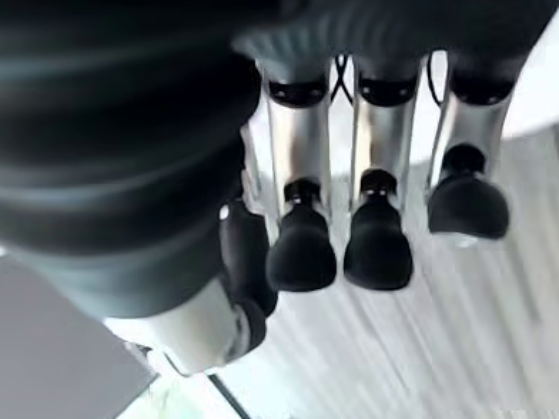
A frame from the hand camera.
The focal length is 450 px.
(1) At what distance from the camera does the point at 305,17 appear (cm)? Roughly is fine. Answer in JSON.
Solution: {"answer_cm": 7}
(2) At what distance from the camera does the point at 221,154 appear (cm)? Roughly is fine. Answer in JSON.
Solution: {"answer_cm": 8}
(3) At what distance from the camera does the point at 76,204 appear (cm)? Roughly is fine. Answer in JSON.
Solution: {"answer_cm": 7}
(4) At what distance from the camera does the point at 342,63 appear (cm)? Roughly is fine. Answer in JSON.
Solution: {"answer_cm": 16}
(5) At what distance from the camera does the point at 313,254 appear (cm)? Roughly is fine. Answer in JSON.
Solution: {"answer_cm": 12}
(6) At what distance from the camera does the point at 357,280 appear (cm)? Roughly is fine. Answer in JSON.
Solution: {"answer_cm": 12}
